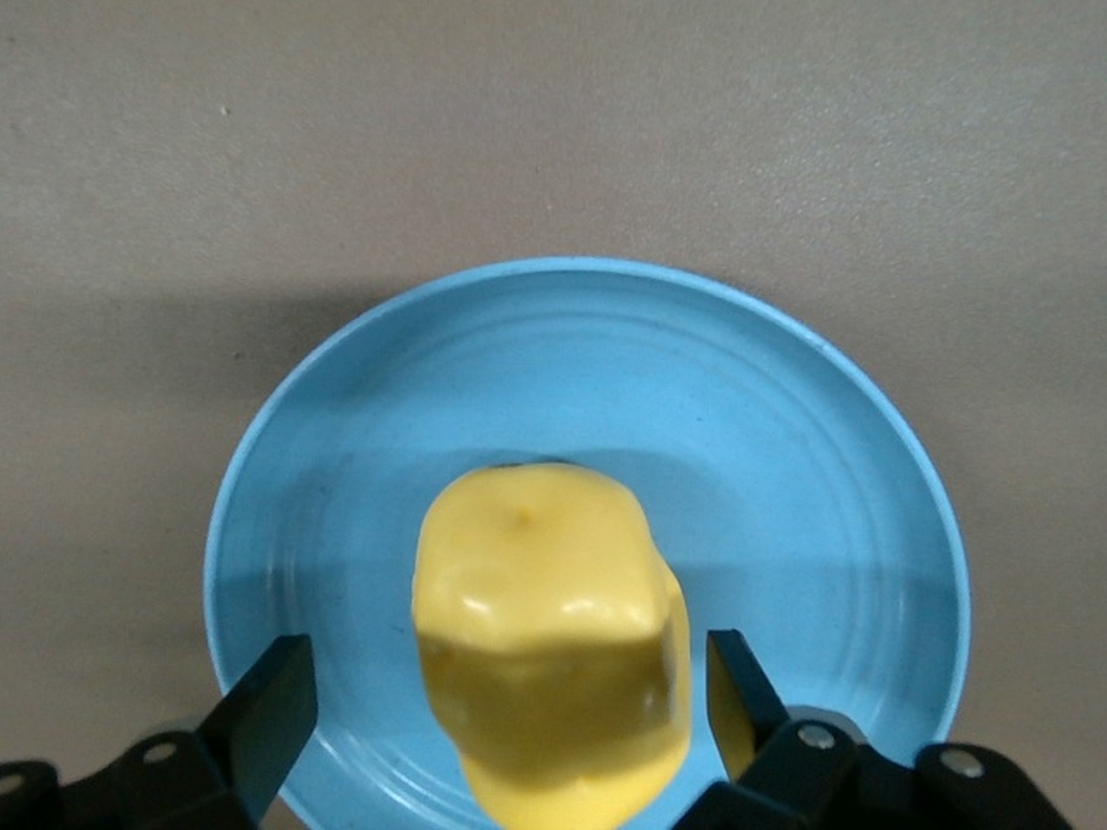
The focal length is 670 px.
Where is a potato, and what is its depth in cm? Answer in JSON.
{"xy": [549, 645], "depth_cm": 13.9}
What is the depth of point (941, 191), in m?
0.160
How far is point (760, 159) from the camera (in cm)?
16.2
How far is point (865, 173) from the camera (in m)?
0.161
